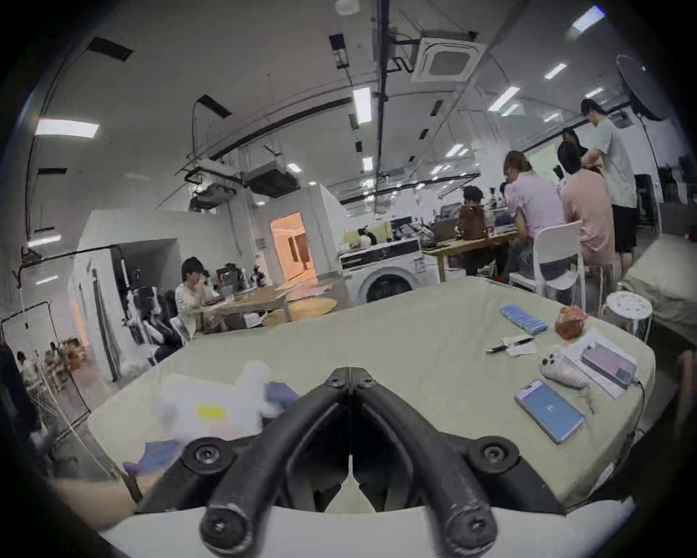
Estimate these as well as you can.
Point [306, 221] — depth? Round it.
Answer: 244in, roughly.
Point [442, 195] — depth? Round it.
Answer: 297in, roughly.
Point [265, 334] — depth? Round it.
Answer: 42in, roughly.
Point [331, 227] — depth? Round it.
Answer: 252in, roughly.
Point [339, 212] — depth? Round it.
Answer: 301in, roughly.
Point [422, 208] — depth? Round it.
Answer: 299in, roughly.
